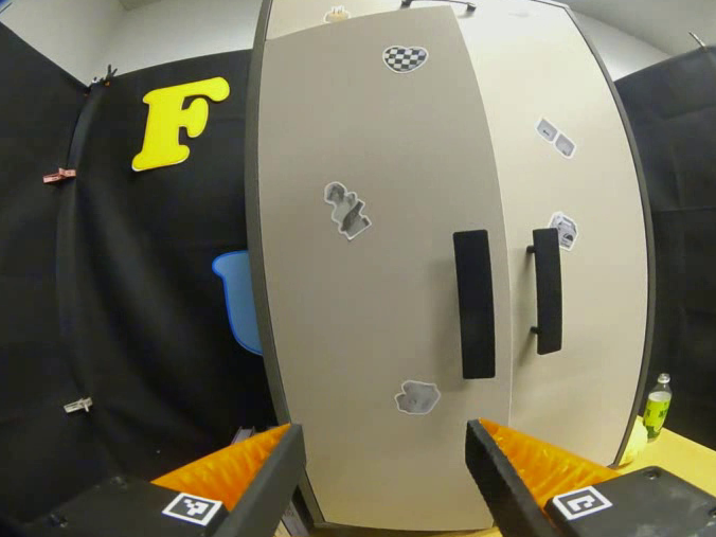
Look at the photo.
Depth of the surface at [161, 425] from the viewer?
762 millimetres
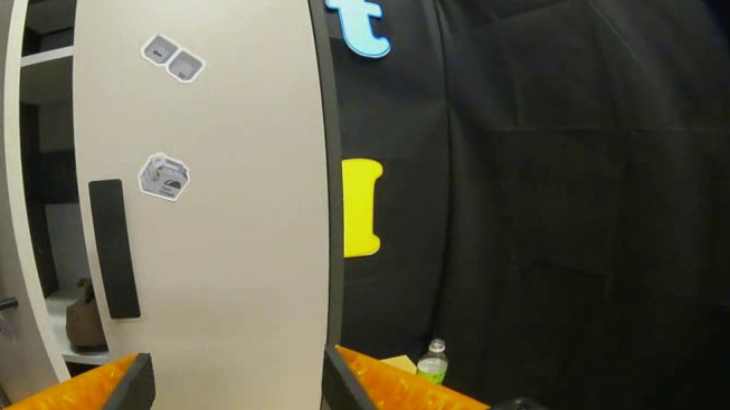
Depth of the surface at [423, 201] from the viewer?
1202 millimetres
